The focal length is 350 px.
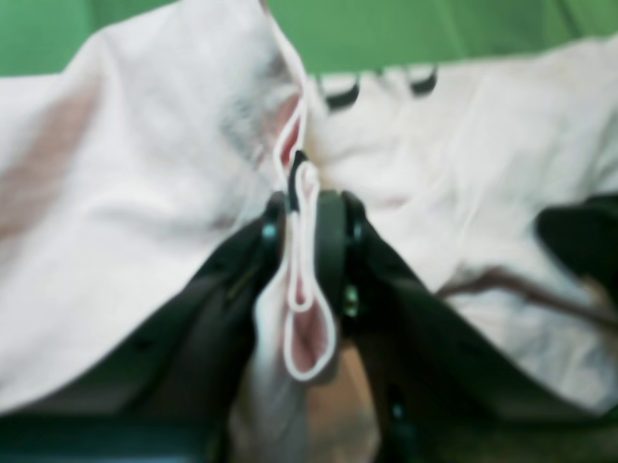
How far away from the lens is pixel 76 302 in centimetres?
12.8

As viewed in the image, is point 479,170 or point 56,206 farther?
point 479,170

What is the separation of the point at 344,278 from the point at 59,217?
11.6cm

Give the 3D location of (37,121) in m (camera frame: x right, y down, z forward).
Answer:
(-0.107, -0.043, 0.136)

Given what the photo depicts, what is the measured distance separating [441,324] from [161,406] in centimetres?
5.1

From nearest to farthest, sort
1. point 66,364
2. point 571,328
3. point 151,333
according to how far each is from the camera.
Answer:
point 151,333
point 66,364
point 571,328

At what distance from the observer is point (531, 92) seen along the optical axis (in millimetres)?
226

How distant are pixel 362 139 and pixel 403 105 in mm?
38

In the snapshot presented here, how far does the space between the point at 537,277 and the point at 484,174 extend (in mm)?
62

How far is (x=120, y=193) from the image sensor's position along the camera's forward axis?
0.442ft

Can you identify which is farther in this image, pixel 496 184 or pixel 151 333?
pixel 496 184

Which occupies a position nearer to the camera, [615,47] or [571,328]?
[571,328]

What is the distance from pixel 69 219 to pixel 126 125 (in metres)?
0.04

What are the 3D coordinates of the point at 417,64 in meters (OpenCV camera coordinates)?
(0.067, -0.103, 0.217)

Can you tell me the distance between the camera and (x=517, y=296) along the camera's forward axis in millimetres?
188

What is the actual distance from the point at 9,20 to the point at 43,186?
0.274ft

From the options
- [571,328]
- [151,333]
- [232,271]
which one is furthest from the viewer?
[571,328]

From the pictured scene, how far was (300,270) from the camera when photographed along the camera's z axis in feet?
0.32

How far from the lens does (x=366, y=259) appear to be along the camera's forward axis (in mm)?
92

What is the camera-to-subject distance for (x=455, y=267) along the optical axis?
17.3cm

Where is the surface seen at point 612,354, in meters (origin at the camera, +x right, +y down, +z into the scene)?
(0.179, 0.072, 0.204)

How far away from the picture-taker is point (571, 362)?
0.19 m

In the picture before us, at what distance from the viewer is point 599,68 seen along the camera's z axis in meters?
0.25
